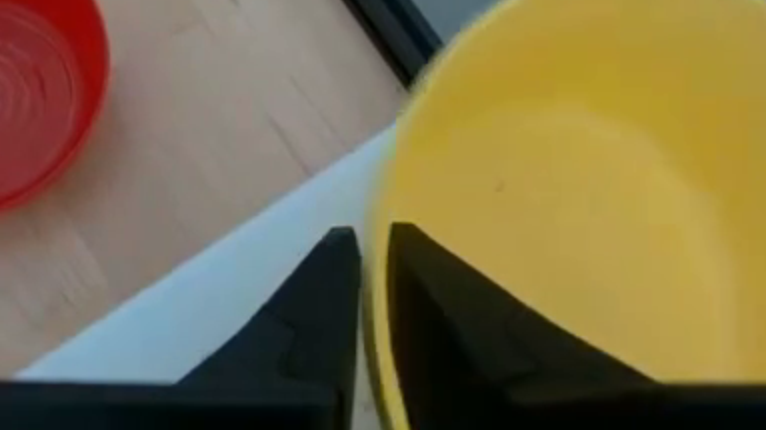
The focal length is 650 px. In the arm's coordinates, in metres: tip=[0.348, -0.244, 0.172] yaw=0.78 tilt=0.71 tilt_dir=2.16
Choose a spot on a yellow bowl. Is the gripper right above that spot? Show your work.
Yellow bowl: pixel (663, 159)
Going straight down, the gripper lands at: (263, 317)
Error right in the picture ≈ 0.074 m
Error up in the picture ≈ 0.025 m
Picture right, in the arm's axes = (cos(yaw), sin(yaw)) = (cos(0.78), sin(0.78)) = (0.711, 0.703)
Picture up, in the arm's axes = (-sin(yaw), cos(yaw)) = (-0.703, 0.711)
Move = error right * picture right + error up * picture up = 0.074 * (0.711, 0.703) + 0.025 * (-0.703, 0.711) = (0.035, 0.070) m
Target = tip + move = (0.348, -0.244) + (0.035, 0.070) = (0.383, -0.174) m
Length of the move = sqrt(0.035^2 + 0.070^2) = 0.078 m
Lined up (within 0.02 m)? 0.078 >= 0.02, so no
